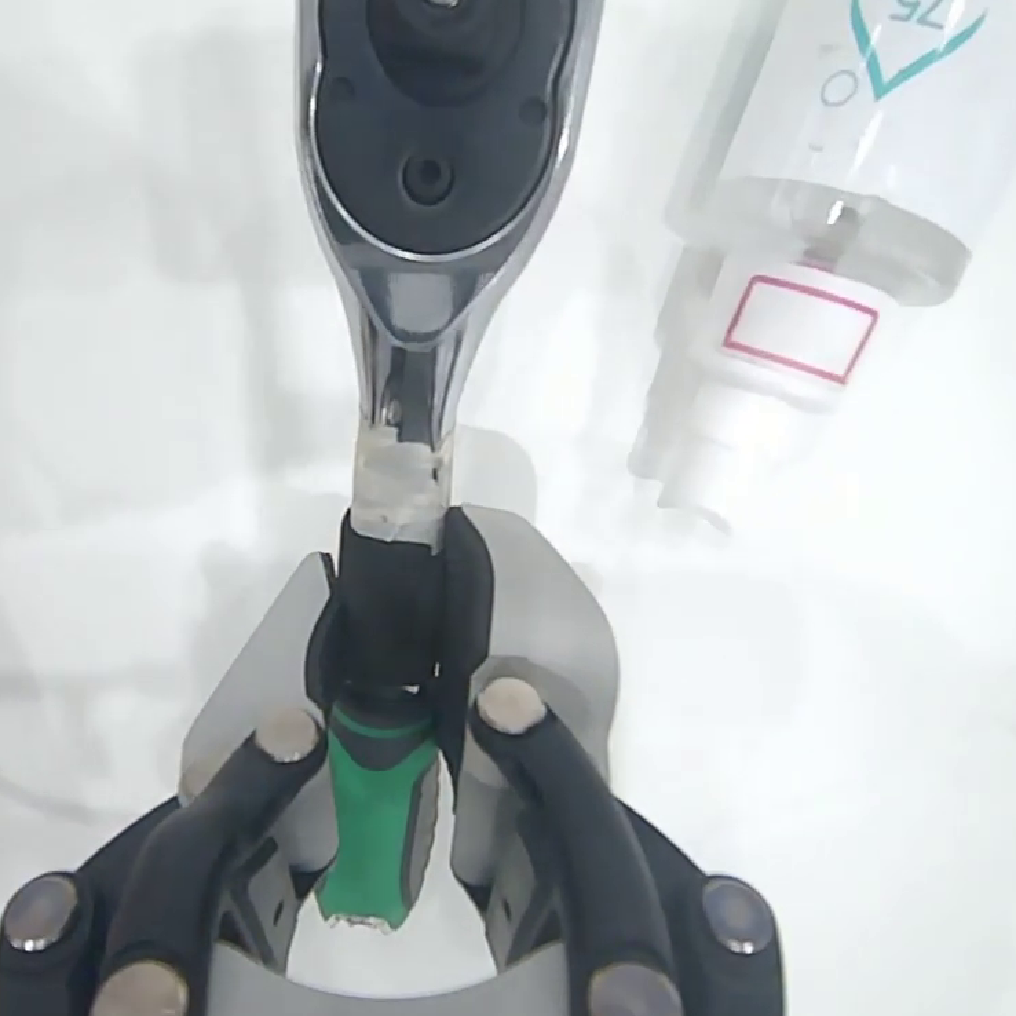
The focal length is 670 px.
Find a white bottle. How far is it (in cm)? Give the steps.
Position in the image: (858, 182)
Endpoints: (754, 86), (1000, 195)
Apparent span = √((1000 - 754)² + (195 - 86)²) = 269 px
True span ≈ 3.9 cm
Depth = focal length × true span / apparent span = 670 × 3.9 / 269 = 9.7 cm
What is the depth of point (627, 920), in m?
0.06
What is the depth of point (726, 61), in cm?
11.8
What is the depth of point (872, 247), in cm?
9.5
